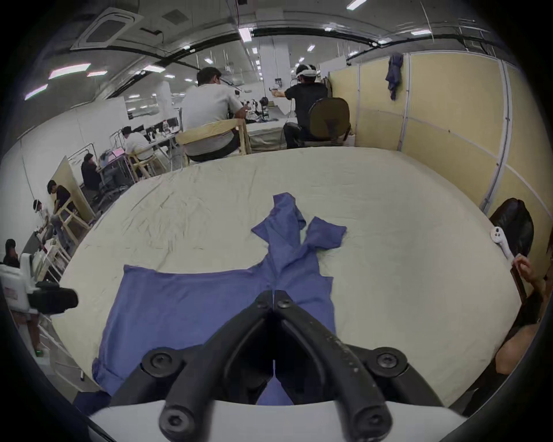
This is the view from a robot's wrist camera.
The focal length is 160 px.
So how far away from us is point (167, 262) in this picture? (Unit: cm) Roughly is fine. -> 34 centimetres
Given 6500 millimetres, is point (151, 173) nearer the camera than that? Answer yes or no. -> yes
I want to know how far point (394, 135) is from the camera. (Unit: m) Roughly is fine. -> 1.24 metres
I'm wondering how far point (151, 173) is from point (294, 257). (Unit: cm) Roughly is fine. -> 367 centimetres
